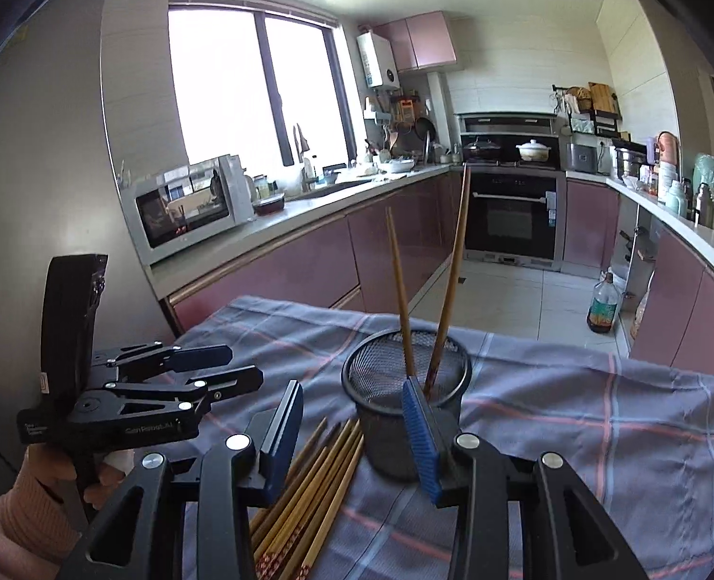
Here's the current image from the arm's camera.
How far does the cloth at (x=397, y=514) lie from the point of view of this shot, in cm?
17.3 centimeters.

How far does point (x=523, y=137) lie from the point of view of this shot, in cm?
190.2 centimeters.

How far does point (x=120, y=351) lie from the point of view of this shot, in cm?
17.4 centimeters.

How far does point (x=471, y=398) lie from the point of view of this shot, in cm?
26.1 centimeters.

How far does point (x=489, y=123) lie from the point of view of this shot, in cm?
210.5 centimeters.

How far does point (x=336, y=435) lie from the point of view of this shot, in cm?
25.5 centimeters.

